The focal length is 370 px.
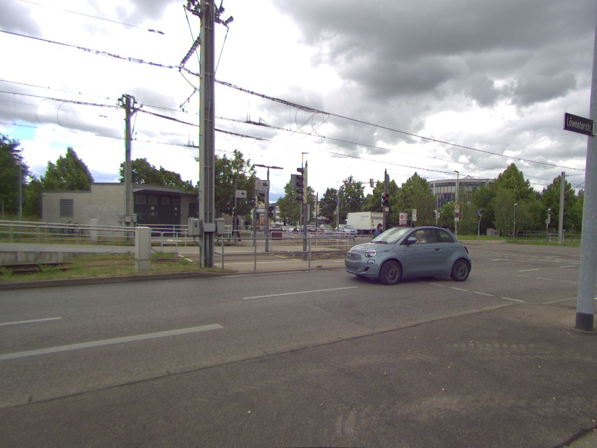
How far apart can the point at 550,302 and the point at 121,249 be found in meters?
14.9

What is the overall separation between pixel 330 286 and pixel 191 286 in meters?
3.15

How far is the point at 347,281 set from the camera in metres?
9.45

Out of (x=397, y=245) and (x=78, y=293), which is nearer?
(x=78, y=293)

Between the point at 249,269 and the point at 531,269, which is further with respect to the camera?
the point at 531,269

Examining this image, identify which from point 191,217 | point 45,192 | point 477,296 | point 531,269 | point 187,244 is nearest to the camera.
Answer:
point 477,296

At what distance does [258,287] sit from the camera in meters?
8.39

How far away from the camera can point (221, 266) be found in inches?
430

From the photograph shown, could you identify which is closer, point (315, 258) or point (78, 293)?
point (78, 293)

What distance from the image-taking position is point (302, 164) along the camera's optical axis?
15.0 meters

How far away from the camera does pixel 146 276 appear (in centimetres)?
965

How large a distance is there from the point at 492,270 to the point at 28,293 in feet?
40.9

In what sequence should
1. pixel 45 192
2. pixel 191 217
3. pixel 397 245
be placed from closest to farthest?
pixel 397 245 → pixel 191 217 → pixel 45 192

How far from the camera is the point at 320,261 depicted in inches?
529

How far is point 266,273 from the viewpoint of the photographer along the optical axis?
10.4 meters

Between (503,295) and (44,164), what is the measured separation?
155ft

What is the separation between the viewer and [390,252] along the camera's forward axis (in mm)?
9476

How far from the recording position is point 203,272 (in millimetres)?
10352

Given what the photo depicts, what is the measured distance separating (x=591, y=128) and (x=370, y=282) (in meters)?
5.60

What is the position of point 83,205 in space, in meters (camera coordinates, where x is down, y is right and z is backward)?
(-1.34, -16.23, -29.01)

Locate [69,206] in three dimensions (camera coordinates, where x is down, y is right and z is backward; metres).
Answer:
(-1.29, -17.54, -29.58)

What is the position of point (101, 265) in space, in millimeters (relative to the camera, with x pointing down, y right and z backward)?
(1232, -6020, -11709)

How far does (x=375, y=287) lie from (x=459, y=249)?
318 cm
